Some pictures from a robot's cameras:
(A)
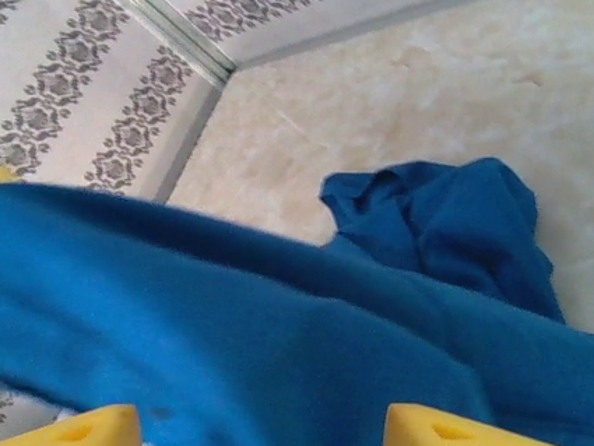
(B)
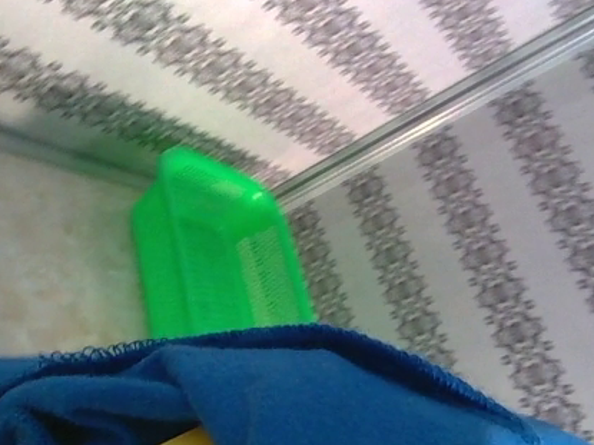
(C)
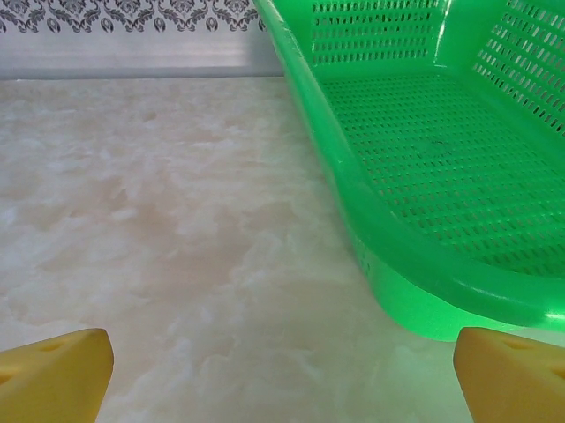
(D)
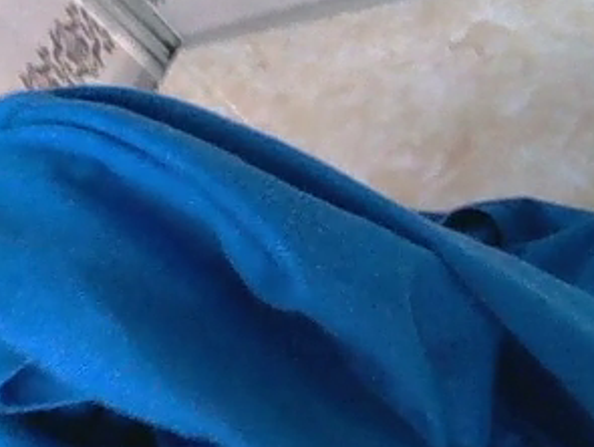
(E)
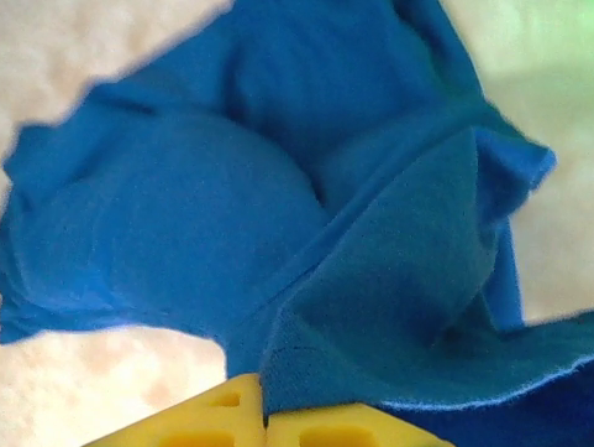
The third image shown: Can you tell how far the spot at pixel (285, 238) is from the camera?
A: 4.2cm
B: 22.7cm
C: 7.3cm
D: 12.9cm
B
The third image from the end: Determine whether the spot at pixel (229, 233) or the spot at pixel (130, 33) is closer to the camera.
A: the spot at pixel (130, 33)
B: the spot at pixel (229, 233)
B
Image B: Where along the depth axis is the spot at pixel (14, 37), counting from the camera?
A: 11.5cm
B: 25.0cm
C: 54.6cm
C
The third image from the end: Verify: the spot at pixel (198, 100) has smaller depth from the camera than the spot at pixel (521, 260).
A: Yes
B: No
B
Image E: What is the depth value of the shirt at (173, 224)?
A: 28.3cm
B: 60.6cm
A
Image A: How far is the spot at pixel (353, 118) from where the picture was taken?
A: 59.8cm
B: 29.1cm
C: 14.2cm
A
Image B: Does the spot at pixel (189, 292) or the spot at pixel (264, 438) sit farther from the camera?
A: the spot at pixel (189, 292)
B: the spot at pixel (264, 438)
A
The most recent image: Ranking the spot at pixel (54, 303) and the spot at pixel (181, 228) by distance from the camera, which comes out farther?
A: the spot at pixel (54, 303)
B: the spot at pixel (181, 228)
A
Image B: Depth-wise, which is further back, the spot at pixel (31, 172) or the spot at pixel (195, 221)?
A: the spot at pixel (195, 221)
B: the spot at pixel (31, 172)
A
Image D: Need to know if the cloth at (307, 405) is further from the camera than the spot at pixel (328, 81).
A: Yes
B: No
B
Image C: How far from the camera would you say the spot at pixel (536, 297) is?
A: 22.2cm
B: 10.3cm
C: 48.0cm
B
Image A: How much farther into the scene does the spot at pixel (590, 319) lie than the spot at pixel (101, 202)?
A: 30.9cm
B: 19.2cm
B
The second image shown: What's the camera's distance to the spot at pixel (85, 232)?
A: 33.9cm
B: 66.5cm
B
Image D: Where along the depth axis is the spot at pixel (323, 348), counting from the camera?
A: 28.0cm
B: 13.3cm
B
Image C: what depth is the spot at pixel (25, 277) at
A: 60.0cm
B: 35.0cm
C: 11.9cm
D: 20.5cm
D
